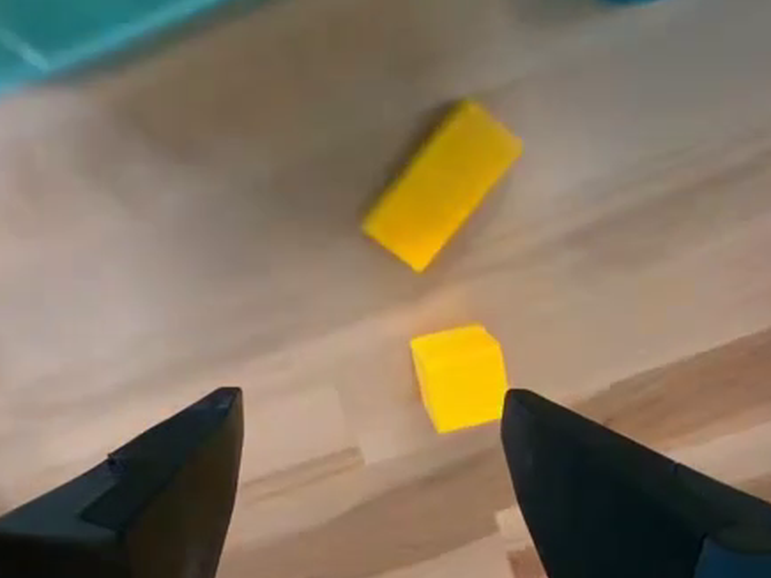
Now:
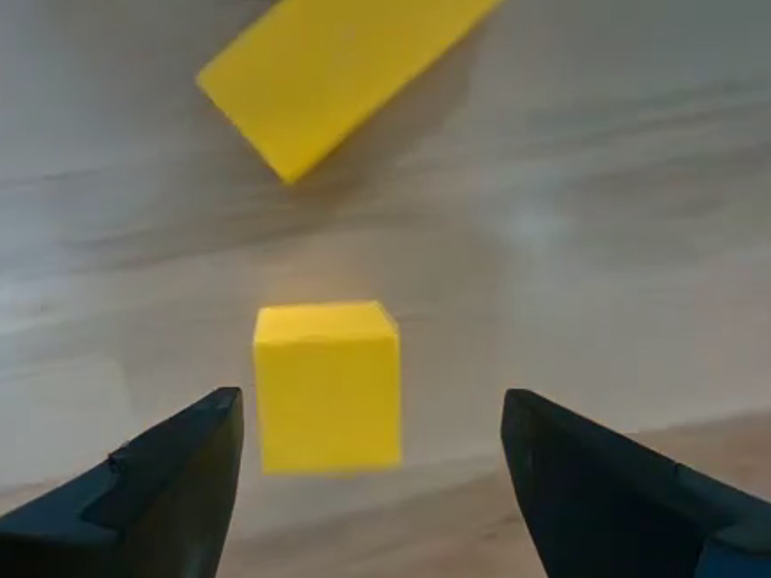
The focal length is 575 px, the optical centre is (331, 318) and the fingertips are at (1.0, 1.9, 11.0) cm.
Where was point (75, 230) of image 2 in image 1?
[299, 318]
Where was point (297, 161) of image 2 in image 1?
[423, 259]
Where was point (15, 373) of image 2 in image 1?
[272, 404]
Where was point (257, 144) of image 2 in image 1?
[399, 254]
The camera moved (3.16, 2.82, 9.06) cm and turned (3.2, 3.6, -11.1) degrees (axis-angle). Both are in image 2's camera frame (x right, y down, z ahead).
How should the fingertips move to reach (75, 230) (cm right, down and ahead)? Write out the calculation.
Match in image 1: (299, 318)
Lens distortion: small
With the camera's turn undone = (299, 318) rotated by (-3.2, -3.6, 11.1) degrees = (260, 340)
Shift in x = 260 − 75 = 185 px
Pixels from centre = 260 − 331 = -71 px
Depth = (focal length × move right − pixels from centre × move ahead) ÷ shift = (575 × 3.16 − (-71) × 9.06) ÷ 185 = (1817 − (-643.26)) ÷ 185 = 2460.26 ÷ 185 = 13.3 cm
Right of the camera = (x − centre x) × depth ÷ focal length = (75 − 331) × 13.3 ÷ 575 = -5.9 cm
Down from the camera = (y − centre y) × depth ÷ focal length = (230 − 318) × 13.3 ÷ 575 = -2.0 cm
Offset = (right, down, depth) − fingertips = (-5.9, -2.0, 13.3) − (1.0, 1.9, 11.0) = (-6.9, -3.9, 2.3) cm
Would closing now pinch that exact spot? no
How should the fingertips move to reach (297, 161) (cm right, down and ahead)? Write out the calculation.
Match in image 1: (423, 259)
Lens distortion: small
With the camera's turn undone = (423, 259) rotated by (-3.2, -3.6, 11.1) degrees = (393, 307)
Shift in y = 307 − 161 = 146 px
Pixels from centre = 307 − 318 = -11 px
Depth = (focal length × move down − pixels from centre × move ahead) ÷ shift = (575 × 2.82 − (-11) × 9.06) ÷ 146 = (1621.5 − (-99.66)) ÷ 146 = 1721.16 ÷ 146 = 11.8 cm
Right of the camera = (x − centre x) × depth ÷ focal length = (297 − 331) × 11.8 ÷ 575 = -0.7 cm
Down from the camera = (y − centre y) × depth ÷ focal length = (161 − 318) × 11.8 ÷ 575 = -3.2 cm
Offset = (right, down, depth) − fingertips = (-0.7, -3.2, 11.8) − (1.0, 1.9, 11.0) = (-1.7, -5.1, 0.8) cm
Would closing now pinch that exact spot? no
